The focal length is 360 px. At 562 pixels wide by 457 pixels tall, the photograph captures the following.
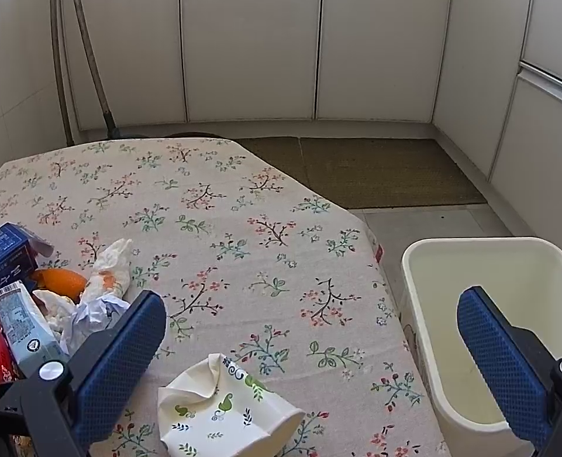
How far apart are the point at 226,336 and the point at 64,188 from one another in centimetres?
33.2

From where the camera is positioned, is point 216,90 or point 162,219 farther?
point 216,90

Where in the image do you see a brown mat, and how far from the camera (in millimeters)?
(378, 169), 1015 millimeters

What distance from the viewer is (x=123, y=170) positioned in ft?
1.566

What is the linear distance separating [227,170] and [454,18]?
87.3 cm

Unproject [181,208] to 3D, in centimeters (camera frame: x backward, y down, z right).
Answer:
(-41.9, -2.2, -11.9)

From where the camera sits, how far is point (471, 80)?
32.57 inches

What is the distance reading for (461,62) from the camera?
34.00 inches

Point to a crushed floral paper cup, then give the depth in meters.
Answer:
(226, 427), 0.197 meters

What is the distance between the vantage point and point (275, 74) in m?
0.994

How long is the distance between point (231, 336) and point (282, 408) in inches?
3.94

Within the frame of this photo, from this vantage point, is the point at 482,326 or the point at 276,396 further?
the point at 276,396

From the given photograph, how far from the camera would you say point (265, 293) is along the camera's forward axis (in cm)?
32.5

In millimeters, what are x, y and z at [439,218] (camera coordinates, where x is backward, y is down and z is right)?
(-835, -20, 392)

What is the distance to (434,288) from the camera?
39.7cm

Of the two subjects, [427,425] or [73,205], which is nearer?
[427,425]

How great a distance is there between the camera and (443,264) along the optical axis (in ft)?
1.245

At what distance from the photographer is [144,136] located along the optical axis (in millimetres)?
1086

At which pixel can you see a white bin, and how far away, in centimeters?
[465,427], 20.8 centimeters

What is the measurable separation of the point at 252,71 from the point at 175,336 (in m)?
0.887
